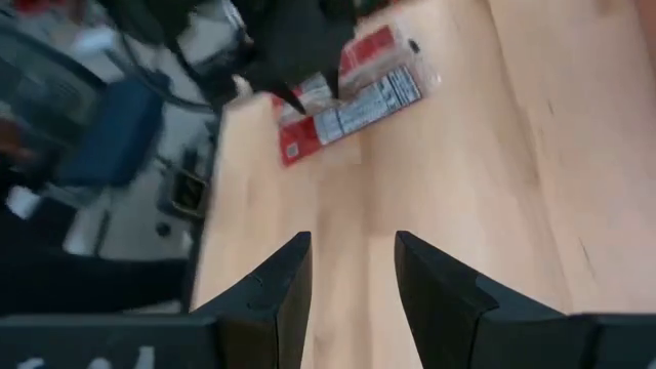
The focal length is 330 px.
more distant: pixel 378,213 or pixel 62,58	Pixel 62,58
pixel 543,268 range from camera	21 centimeters
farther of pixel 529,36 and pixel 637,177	Pixel 529,36
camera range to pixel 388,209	28 centimeters
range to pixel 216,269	35 centimeters
